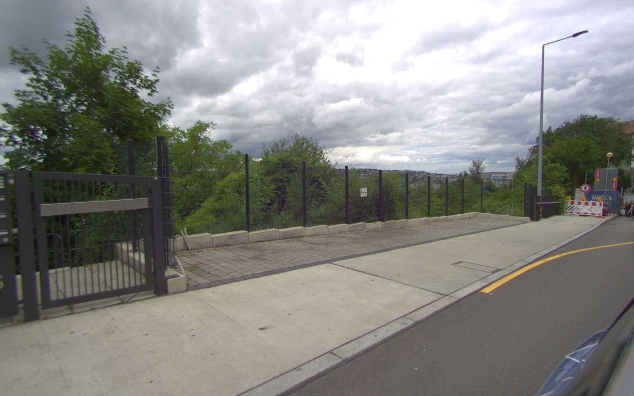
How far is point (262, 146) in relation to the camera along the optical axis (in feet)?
47.6

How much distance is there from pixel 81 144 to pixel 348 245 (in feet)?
22.2

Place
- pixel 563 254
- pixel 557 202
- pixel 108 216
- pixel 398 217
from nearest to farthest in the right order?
pixel 108 216 → pixel 563 254 → pixel 398 217 → pixel 557 202

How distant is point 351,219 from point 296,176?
3.66 metres

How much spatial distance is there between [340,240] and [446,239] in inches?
130

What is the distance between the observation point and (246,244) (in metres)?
8.24

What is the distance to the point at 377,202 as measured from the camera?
1326cm

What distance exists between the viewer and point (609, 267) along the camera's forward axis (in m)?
6.90

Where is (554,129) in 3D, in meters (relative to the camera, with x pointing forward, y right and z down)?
(50.11, 37.01, -9.54)

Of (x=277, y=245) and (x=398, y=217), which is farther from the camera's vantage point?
(x=398, y=217)

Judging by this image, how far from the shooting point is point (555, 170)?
28611 millimetres

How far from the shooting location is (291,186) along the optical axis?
1215cm

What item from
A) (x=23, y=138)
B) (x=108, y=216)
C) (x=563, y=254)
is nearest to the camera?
(x=108, y=216)

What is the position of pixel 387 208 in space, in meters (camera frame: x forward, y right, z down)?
(13.64, 3.09, 0.57)

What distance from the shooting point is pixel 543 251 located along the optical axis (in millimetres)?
8513

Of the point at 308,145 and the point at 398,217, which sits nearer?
the point at 398,217

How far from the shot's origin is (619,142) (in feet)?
140

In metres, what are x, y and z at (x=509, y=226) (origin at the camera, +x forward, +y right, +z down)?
(14.39, 8.62, 1.35)

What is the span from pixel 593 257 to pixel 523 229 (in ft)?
17.8

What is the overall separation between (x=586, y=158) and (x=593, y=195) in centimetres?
940

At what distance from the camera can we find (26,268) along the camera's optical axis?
7789 millimetres

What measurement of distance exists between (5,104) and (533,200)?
2259 cm

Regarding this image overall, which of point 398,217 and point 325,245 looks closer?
point 325,245
